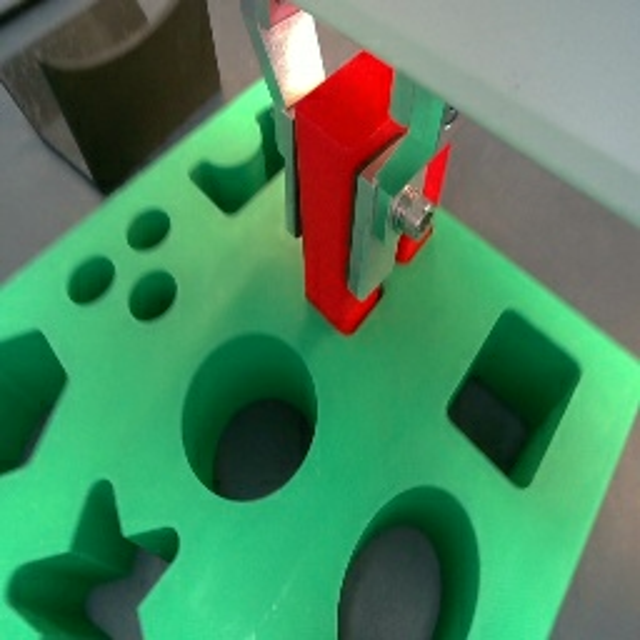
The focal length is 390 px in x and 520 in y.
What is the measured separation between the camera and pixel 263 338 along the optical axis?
0.555ft

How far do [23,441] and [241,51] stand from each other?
0.287 m

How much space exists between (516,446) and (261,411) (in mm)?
130

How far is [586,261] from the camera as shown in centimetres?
24.2

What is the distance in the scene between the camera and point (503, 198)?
26.6cm

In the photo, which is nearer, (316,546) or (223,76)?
(316,546)

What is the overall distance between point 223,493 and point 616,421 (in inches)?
6.56

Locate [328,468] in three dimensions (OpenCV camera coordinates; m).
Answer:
(0.006, 0.040, 0.143)

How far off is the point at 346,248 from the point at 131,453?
0.098 metres

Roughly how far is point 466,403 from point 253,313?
0.382 ft

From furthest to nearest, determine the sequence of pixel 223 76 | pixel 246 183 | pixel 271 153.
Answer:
1. pixel 223 76
2. pixel 271 153
3. pixel 246 183

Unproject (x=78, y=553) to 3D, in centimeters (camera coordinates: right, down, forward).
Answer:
(-8.3, 6.2, 13.7)

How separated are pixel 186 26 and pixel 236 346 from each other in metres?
0.208

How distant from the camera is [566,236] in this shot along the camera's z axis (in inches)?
9.88

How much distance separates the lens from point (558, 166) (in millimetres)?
64

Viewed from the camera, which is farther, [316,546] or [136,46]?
[136,46]

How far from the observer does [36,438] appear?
192 millimetres

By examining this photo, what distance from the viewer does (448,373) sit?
0.158 m

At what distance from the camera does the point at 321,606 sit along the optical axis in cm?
12.4

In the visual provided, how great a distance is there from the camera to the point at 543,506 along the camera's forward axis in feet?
0.450

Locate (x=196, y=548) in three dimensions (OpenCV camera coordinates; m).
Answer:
(-0.040, 0.058, 0.132)

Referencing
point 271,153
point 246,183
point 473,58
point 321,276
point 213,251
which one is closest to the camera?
point 473,58

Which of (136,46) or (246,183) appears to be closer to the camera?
(246,183)
